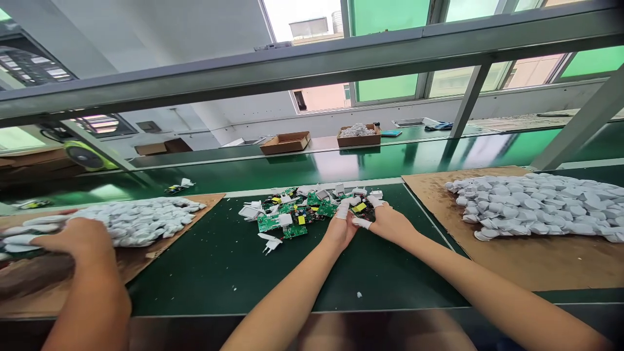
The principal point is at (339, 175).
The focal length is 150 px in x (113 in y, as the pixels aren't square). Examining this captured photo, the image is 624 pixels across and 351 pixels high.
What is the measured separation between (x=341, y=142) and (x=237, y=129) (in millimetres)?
2542

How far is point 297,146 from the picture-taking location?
92.7 centimetres

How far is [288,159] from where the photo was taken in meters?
1.01

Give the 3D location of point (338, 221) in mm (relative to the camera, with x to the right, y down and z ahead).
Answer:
(-1, 108, 273)

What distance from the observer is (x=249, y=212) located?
373 mm

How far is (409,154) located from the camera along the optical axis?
292.8 cm

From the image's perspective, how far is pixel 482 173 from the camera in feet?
1.62

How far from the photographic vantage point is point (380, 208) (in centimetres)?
29.2

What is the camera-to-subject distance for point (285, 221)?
0.34 meters

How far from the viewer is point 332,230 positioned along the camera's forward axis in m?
0.27

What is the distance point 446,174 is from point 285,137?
3.661ft

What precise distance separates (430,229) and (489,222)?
0.333 ft

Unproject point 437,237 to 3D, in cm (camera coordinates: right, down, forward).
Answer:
(20.0, 16.7, 31.0)

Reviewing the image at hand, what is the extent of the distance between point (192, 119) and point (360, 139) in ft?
7.36

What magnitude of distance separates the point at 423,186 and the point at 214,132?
2.75 meters

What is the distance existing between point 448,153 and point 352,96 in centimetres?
164.1

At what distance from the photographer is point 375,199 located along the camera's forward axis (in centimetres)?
31.5

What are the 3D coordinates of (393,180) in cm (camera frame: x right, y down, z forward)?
(17.9, 2.3, 50.2)
